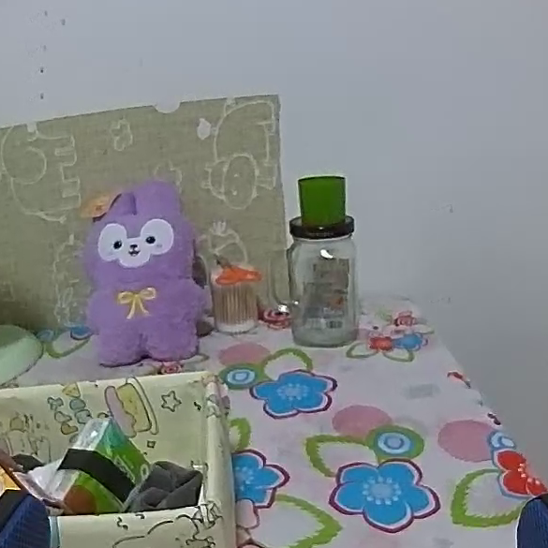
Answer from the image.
<question>Is the purple plush toy narrow enough to fit between fingers that open to 190 mm? Write 1 for yes and 0 for no.</question>
<answer>1</answer>
<question>Which way must the purple plush toy move to be centred horizontally in the photo, right or left?</question>
<answer>right</answer>
<question>For the purple plush toy to reach the green lid, which vertical direction in the image does it need to move?</question>
<answer>up</answer>
<question>To bring the green lid to the purple plush toy, should the robot move it toward the left or the right side of the image?</question>
<answer>left</answer>
